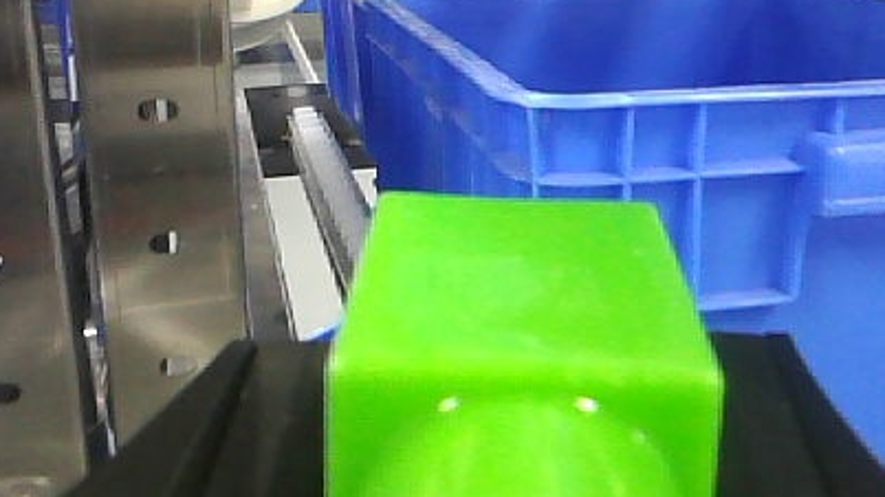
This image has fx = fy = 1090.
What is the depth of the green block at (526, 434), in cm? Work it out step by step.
True span ≈ 3.2 cm
Edges: (326, 432), (720, 436)
Apparent span = sqrt((720 - 326)^2 + (436 - 432)^2) = 394 px
Depth = focal length * true span / apparent span = 1090 * 3.2 / 394 = 8.9 cm
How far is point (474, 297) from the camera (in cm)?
9.7
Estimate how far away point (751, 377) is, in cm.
10.6
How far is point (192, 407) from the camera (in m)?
0.10
